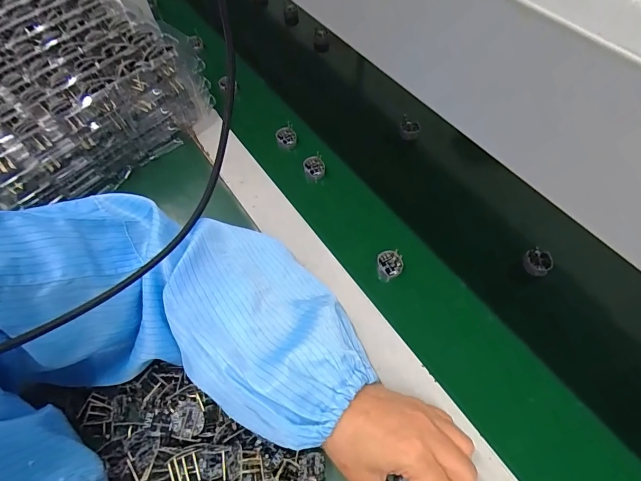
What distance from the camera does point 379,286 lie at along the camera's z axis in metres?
0.421

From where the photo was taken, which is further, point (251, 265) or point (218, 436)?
point (251, 265)

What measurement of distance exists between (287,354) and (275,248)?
13.1 centimetres

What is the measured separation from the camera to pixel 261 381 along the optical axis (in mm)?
280

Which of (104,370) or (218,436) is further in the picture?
(104,370)

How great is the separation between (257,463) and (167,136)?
40.1 centimetres

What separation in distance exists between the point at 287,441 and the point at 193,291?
0.138 meters

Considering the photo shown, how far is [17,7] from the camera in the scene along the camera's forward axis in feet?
1.734

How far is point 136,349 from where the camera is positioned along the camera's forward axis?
31.1cm

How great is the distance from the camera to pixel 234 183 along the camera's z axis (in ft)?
1.552

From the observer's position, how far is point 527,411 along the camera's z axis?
0.358m

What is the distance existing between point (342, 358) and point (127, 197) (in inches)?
9.39

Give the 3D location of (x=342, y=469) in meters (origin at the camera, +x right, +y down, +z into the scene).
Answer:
(0.016, 0.168, 0.284)

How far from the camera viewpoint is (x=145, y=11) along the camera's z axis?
497mm

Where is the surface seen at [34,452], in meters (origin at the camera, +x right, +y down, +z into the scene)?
(-0.177, 0.131, 0.238)

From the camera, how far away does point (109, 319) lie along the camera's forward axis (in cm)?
30.1

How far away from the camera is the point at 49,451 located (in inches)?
9.74

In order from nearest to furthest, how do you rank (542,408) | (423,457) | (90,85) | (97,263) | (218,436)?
(423,457) → (97,263) → (218,436) → (542,408) → (90,85)

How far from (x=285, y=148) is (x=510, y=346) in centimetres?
34.9

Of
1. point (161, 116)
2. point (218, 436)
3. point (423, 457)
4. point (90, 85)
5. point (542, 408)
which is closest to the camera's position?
point (423, 457)

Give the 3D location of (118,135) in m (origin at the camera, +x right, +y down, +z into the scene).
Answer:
(-0.244, -0.127, 0.457)

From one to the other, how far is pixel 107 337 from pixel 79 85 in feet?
0.996

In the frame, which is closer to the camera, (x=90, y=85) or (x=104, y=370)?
(x=104, y=370)
